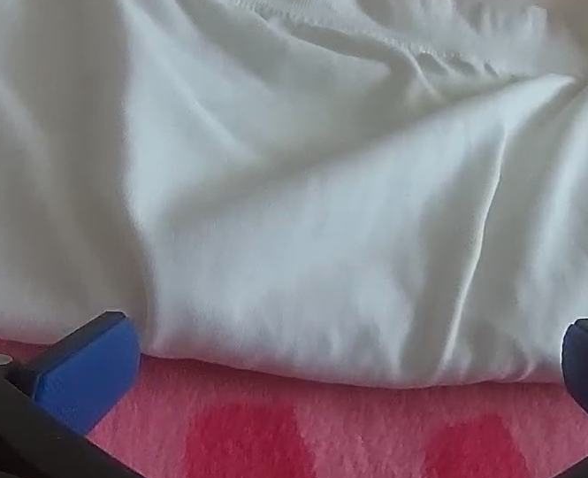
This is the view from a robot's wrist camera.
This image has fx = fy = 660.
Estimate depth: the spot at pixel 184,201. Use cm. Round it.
Somewhere near 21cm.

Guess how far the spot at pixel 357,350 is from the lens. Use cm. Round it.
Maybe 22cm.

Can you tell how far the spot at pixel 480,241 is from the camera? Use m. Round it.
Somewhere near 0.25m.

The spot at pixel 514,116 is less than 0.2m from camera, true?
Nope

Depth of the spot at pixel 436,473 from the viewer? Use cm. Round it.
The depth is 22cm.

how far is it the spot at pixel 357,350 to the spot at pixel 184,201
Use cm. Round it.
~8cm

